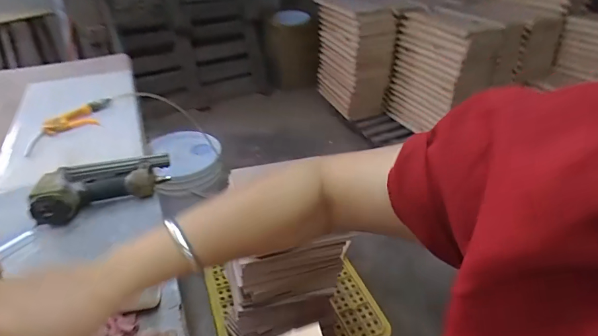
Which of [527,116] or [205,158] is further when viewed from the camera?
[205,158]

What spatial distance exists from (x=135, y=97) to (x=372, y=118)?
55.18 inches

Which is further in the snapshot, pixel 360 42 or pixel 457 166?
pixel 360 42

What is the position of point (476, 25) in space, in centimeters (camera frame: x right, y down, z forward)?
(102.1, -82.0, 212.2)

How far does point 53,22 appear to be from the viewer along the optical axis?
1.95 metres

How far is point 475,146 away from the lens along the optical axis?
0.722 feet

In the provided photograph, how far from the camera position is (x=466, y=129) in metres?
0.23

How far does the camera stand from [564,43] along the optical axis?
5.763 ft

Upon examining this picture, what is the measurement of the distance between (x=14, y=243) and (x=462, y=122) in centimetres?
70.1

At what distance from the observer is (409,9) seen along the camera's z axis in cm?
203.0

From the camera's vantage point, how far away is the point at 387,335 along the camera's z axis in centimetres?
90.1

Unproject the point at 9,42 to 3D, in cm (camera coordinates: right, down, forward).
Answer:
(-152.6, -66.5, 194.6)

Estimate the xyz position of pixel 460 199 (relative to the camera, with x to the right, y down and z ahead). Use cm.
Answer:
(9.6, 1.9, 22.0)

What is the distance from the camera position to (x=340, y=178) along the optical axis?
352 millimetres

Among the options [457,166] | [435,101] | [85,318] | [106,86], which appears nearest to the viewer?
[457,166]

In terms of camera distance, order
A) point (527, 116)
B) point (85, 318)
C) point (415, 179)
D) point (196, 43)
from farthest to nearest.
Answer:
point (196, 43), point (85, 318), point (415, 179), point (527, 116)

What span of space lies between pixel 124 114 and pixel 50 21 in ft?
4.65

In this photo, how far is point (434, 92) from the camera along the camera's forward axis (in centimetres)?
231.2

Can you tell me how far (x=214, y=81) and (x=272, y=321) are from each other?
2244 mm

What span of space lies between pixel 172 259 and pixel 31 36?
7.357 feet

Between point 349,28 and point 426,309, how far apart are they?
1.44m

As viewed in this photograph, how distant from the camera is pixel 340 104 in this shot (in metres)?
2.24

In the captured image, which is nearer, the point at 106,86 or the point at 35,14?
the point at 106,86
